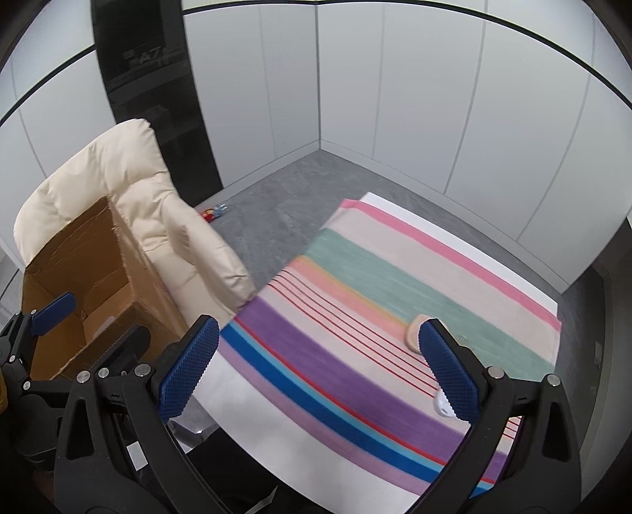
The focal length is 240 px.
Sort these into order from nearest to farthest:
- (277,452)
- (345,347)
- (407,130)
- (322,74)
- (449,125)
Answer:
(277,452) < (345,347) < (449,125) < (407,130) < (322,74)

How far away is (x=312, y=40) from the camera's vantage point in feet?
3.280

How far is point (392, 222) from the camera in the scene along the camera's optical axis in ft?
1.610

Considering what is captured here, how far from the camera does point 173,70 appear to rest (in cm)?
65.0

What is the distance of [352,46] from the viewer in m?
0.926

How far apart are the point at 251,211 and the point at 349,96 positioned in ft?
2.777

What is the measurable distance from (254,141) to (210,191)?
13.99 inches

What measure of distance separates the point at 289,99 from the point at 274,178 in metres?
0.481

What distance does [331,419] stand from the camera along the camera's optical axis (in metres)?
0.265

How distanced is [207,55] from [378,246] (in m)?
1.036

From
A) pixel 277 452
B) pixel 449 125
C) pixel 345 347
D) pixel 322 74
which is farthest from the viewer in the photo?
pixel 322 74

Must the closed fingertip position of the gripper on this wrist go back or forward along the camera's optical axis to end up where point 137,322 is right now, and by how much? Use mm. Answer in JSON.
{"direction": "forward", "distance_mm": 75}

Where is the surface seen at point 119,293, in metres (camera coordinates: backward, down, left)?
(-0.425, 0.105, 0.466)

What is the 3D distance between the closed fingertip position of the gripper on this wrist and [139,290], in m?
0.225

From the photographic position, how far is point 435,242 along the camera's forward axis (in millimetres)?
453

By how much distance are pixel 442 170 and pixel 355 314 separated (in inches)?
40.27

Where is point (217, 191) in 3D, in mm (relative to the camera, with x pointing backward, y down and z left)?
(-1203, -310, 536)

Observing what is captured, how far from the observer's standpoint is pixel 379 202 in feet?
1.744

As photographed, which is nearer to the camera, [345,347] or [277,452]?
[277,452]

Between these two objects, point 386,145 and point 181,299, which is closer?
point 181,299

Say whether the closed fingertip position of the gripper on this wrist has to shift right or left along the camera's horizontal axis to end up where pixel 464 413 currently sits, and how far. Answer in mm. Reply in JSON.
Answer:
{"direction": "right", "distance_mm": 50}

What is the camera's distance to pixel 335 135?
1.434 meters

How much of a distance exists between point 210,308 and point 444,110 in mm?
1152

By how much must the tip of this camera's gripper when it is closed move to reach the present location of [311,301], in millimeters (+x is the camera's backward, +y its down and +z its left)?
(-253, 47, 10)

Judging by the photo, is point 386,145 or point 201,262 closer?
point 201,262

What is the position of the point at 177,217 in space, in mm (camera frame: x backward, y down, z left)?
(-425, -63, 278)

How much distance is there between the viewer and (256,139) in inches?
47.09
